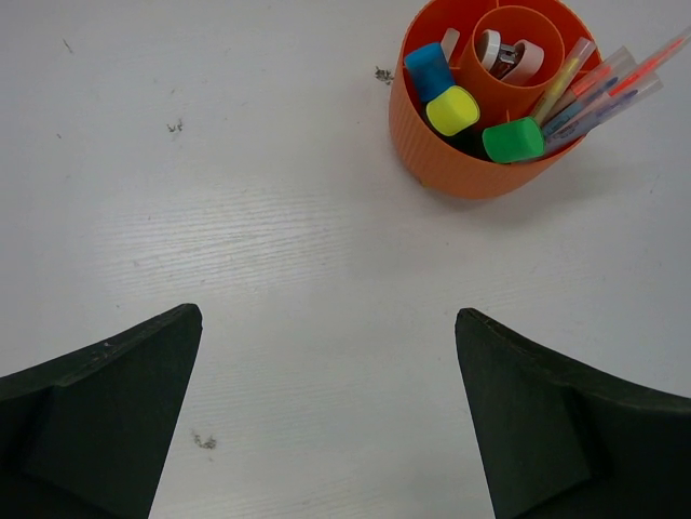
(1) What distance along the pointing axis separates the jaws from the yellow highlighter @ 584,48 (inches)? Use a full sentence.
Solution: The remaining forward travel before the fingers are even with the yellow highlighter @ 584,48 is 8.3 inches.
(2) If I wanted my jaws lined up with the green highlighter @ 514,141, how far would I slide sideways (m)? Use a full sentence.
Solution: Seen from the wrist camera, the green highlighter @ 514,141 is offset from the fingertips by 0.113 metres to the right.
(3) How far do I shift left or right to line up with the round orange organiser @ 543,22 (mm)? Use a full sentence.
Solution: The lateral move that lines the hand up with the round orange organiser @ 543,22 is 140 millimetres to the right.
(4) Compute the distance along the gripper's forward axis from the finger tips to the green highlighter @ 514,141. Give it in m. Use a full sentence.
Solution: Depth-wise, along the approach, the green highlighter @ 514,141 lies in front of the fingers by 0.145 metres.
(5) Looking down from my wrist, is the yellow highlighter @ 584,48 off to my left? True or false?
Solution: False.
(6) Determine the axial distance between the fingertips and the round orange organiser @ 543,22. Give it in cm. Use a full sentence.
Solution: Counting only the direction the gripper points, the round orange organiser @ 543,22 is ahead of the jaw tips by 22.3 centimetres.
